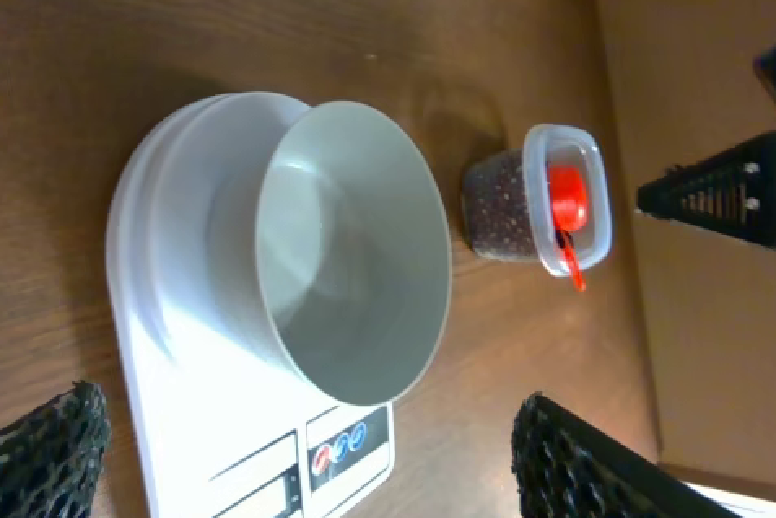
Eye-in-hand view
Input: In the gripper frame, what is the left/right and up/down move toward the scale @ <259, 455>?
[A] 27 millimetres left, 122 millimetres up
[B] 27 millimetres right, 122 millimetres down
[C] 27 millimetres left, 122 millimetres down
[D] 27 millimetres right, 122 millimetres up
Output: C
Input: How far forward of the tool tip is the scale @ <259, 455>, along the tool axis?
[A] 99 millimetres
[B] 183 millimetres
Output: A
